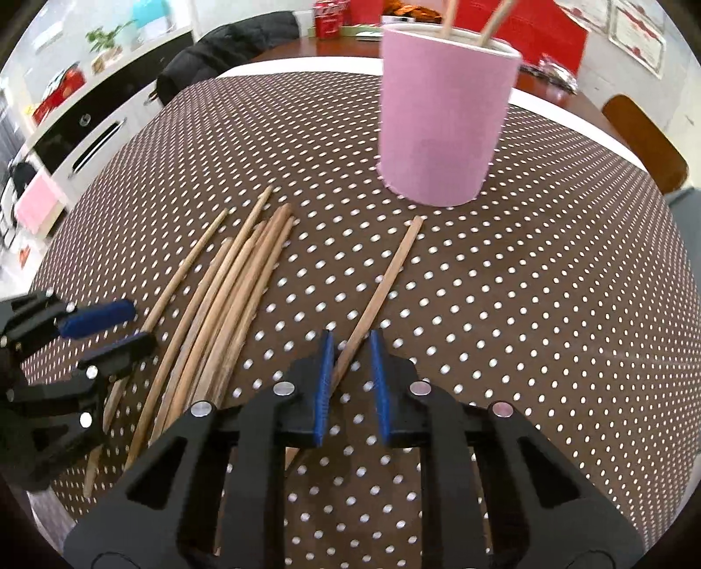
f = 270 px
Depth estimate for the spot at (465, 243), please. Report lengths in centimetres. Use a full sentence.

The camera is separated from the spot at (465, 243) by 15.6 cm.

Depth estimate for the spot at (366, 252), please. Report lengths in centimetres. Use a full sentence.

The camera is separated from the spot at (366, 252) by 15.6 cm.

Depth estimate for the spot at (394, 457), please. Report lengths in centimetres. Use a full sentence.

The camera is separated from the spot at (394, 457) by 10.0 cm.

